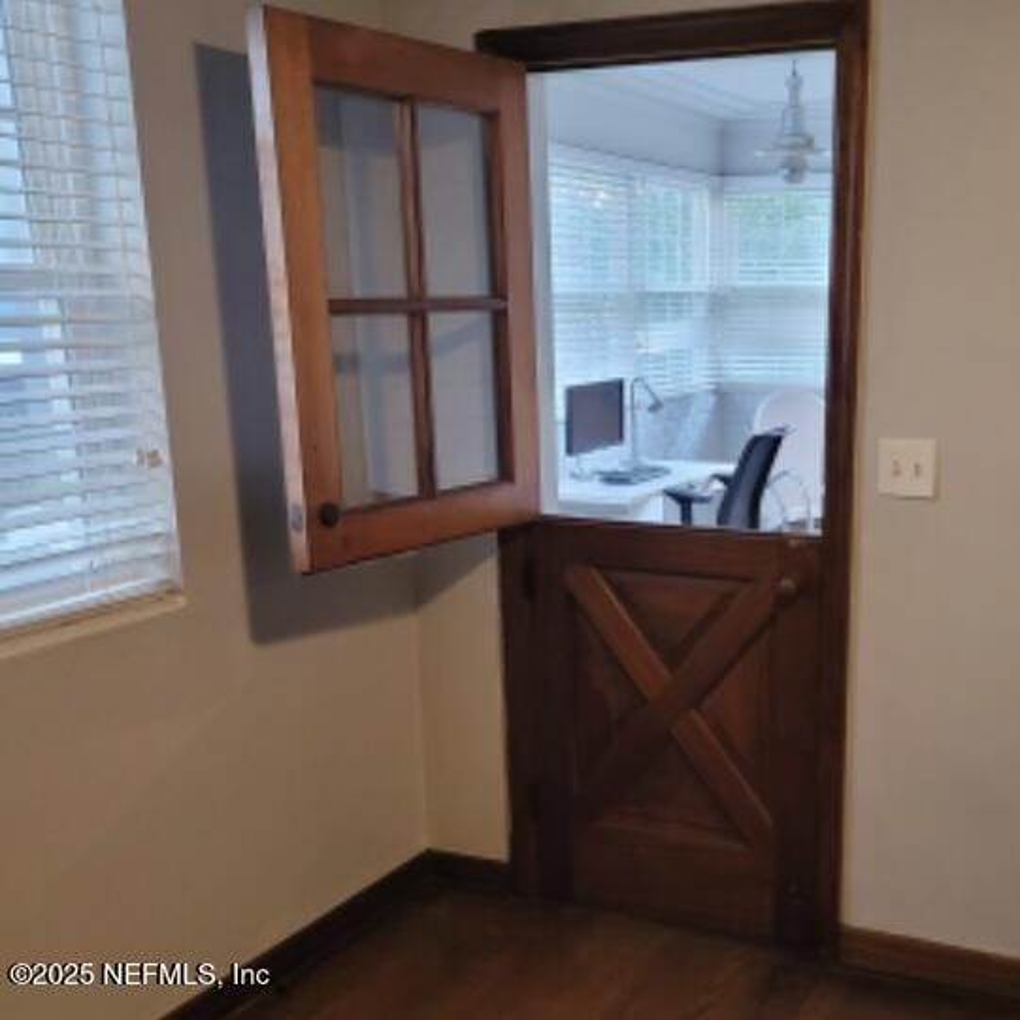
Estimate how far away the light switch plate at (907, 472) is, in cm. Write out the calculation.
Opposite edges: (907, 438), (907, 499)
Actual size ≈ 12.4 cm
Size in pixels = 499 - 438 = 61 px
Focal length ≈ 1080 px
Depth = focal length × actual size / size in pixels = 1080 × 12.4 / 61 = 219.5 cm
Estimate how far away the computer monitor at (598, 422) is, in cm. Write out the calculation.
Opposite edges: (593, 381), (593, 451)
Actual size ≈ 28.3 cm
Size in pixels = 451 - 381 = 70 px
Depth = focal length × actual size / size in pixels = 1080 × 28.3 / 70 = 436.6 cm
